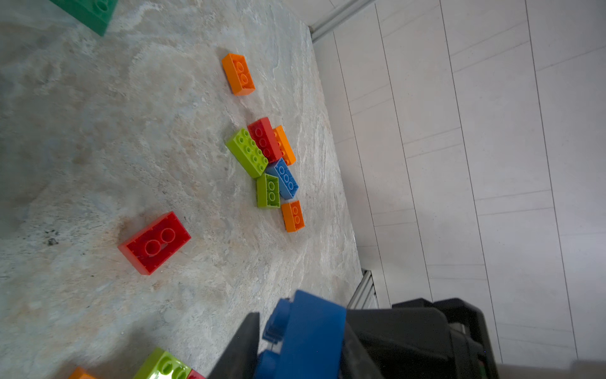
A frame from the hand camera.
(1) Quick one: the blue brick at <308, 338> or the spot at pixel <336, 176>, which is farther out from the camera?
Solution: The spot at pixel <336, 176>.
(2) Is the spot at pixel <491, 321> or the spot at pixel <520, 175> the nearer one?
Solution: The spot at pixel <520, 175>.
(3) the depth at the spot at pixel <256, 80>, in centimeters? No need to be exact.
Solution: Roughly 37 centimetres.
(4) Q: distance between the blue brick at <308, 338> and the spot at pixel <491, 321>, in centimeters? No need to be exact.
Solution: Roughly 75 centimetres.
(5) Which is at less depth: the spot at pixel <445, 75> or the spot at pixel <81, 93>?
Solution: The spot at pixel <81, 93>.
(6) Does the spot at pixel <447, 98> sit beyond the 30 centimetres mark from the camera? Write 1 for yes and 0 for no.
Solution: 1
(7) Kindly provide the distance between the spot at pixel <445, 75> and the spot at pixel <336, 176>. In centimeters, please. No need to be exact.
Solution: Roughly 34 centimetres.
